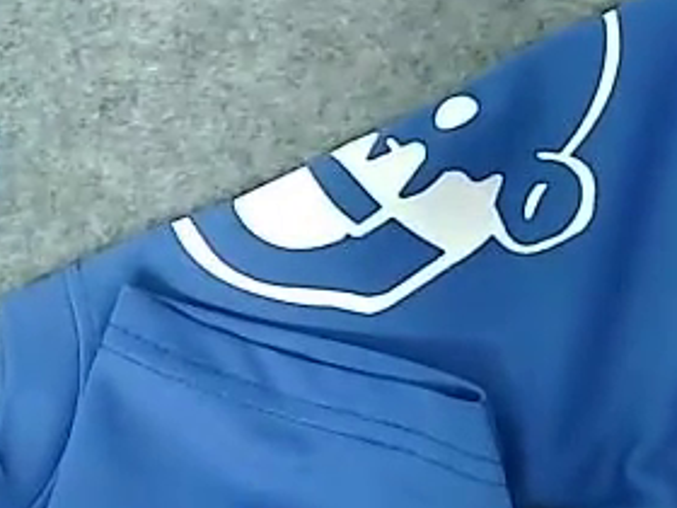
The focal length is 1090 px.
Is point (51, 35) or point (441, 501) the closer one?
point (441, 501)

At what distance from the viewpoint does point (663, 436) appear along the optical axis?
27.3 cm

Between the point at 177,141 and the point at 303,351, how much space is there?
0.245 ft

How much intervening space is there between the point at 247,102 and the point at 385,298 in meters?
0.07

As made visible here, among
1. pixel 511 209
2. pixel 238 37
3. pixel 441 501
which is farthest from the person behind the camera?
pixel 238 37

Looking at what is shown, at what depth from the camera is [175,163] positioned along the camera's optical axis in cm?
31.0

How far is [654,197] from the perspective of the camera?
0.943ft

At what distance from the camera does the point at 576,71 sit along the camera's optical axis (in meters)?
0.30

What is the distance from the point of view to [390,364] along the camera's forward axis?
10.87 inches

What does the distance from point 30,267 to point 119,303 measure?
46 mm

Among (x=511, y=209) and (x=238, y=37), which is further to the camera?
(x=238, y=37)

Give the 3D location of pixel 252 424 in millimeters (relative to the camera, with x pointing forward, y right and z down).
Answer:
(273, -22, 43)

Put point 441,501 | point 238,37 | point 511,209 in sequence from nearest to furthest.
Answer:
point 441,501, point 511,209, point 238,37

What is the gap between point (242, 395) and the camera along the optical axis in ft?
0.90

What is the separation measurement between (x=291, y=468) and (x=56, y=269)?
91 millimetres

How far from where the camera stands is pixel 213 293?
0.28m

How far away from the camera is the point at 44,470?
0.909 ft

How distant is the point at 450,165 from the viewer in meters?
0.29

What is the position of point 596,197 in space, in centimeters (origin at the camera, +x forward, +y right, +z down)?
(28.9, 6.7, -1.4)

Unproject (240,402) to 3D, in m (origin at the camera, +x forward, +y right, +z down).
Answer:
(0.274, -0.025, 0.038)

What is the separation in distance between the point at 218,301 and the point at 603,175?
105mm

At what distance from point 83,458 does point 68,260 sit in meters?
0.07

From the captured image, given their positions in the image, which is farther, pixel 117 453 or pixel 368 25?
pixel 368 25
